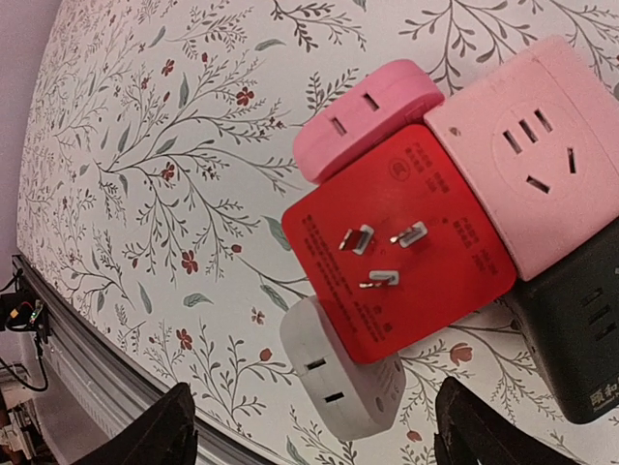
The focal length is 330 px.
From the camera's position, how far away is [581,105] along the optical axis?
70 millimetres

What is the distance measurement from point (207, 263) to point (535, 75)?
0.21 m

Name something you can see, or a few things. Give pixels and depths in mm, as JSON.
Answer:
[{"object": "pink adapter", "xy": [363, 121], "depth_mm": 96}, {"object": "white adapter", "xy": [343, 373], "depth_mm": 97}, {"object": "pink cube socket", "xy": [537, 156], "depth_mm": 77}, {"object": "black block", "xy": [579, 339], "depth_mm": 72}, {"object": "red cube adapter", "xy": [397, 257], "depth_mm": 98}]

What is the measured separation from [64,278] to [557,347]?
1.659ft

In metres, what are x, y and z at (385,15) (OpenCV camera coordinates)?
(0.042, -0.122, 0.157)

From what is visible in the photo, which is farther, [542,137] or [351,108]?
[351,108]

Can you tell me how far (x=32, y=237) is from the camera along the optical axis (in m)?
0.45

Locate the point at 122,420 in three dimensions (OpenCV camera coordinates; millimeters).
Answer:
(-225, 226, 304)

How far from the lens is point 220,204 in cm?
21.4

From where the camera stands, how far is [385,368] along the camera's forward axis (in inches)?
4.91

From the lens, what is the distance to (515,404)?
129 mm

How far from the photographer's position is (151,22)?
0.27m

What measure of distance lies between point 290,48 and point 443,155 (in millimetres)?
142

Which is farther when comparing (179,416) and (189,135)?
(189,135)

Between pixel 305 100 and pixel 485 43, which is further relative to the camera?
pixel 305 100

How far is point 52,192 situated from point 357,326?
0.50m

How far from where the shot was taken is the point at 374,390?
0.345 feet

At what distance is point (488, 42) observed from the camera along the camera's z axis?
132 mm
